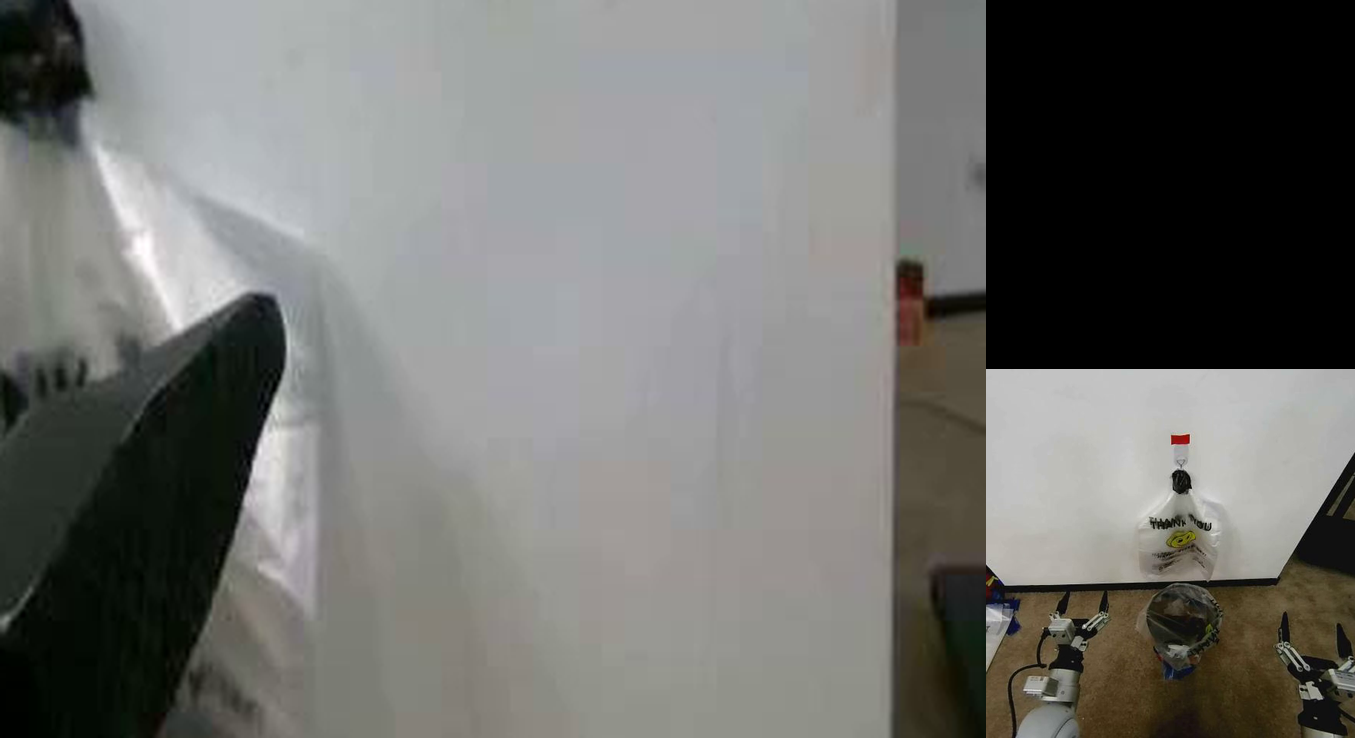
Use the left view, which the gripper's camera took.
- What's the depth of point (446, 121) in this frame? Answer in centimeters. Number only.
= 54.0
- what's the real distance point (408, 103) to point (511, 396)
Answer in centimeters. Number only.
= 14.3
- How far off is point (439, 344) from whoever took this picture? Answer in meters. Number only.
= 0.557
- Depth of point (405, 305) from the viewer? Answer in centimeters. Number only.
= 55.2
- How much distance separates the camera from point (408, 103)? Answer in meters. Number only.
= 0.536
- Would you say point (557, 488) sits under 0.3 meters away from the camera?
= Nope.
